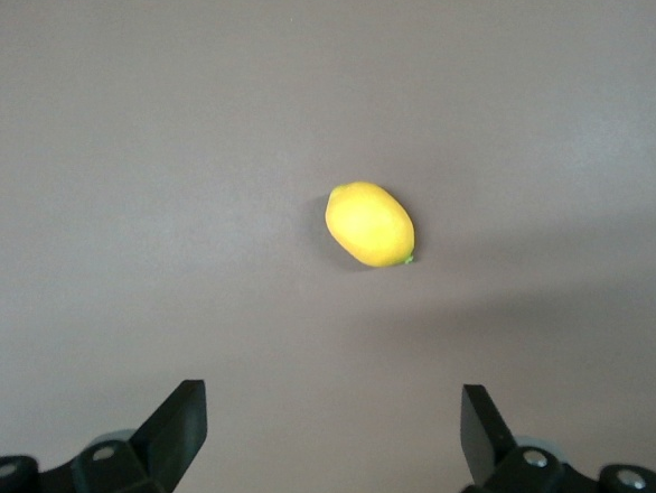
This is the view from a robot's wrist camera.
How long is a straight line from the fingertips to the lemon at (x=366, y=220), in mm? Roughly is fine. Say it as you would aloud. Two hundred thirteen millimetres
